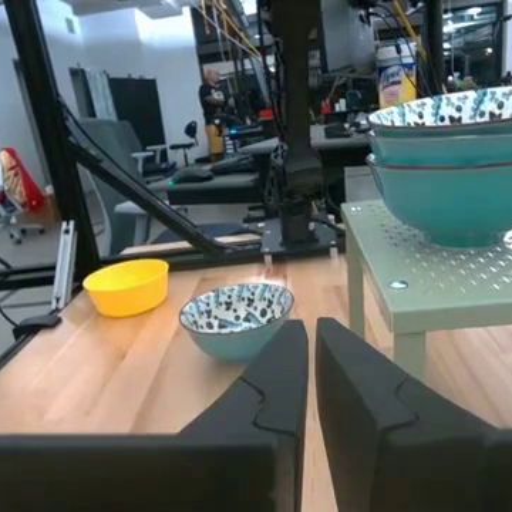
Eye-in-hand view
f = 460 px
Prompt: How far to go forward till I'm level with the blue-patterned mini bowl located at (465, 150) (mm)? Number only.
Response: 137

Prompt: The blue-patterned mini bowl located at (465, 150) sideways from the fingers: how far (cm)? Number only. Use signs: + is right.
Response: 8.7

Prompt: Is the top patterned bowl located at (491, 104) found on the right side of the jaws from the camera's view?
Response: Yes.

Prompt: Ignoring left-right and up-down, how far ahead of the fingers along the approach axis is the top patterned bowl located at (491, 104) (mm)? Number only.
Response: 222

